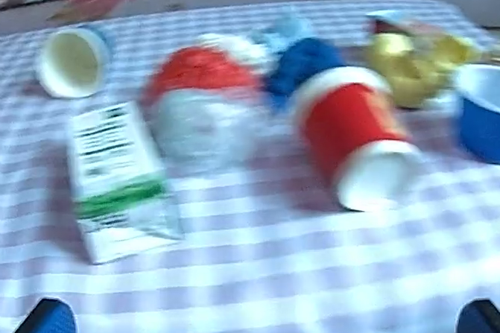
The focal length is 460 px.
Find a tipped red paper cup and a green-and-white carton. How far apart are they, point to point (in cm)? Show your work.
Tipped red paper cup: at (358, 141), depth ~ 26.6 cm
Green-and-white carton: at (118, 179), depth ~ 26.0 cm
Offset across the image ~ 14.3 cm
Depth offset = 26.6 - 26.0 = 0.6 cm
Distance = sqrt(offset across the image**2 + depth offset**2) = sqrt(14.3**2 + 0.6**2) = 14.3 cm
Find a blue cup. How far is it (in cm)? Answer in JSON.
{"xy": [497, 112], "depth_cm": 29.0}
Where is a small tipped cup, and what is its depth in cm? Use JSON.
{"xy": [74, 59], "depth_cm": 42.5}
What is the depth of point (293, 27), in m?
0.478
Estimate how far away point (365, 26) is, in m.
0.561
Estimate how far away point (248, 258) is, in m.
0.259
